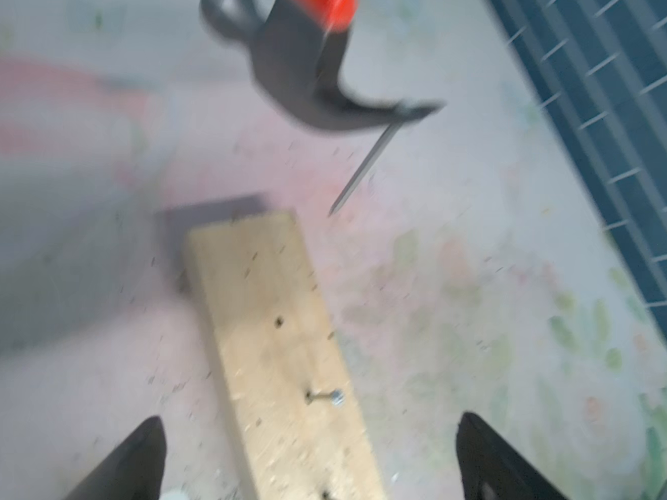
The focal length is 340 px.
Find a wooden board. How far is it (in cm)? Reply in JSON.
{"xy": [303, 447], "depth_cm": 20.4}
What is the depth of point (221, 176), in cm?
27.6
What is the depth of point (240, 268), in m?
0.22
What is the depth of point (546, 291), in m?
0.40
